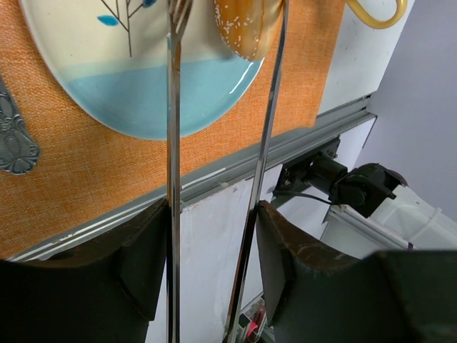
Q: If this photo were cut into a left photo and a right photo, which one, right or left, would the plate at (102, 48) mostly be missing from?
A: right
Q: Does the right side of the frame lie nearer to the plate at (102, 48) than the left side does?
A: no
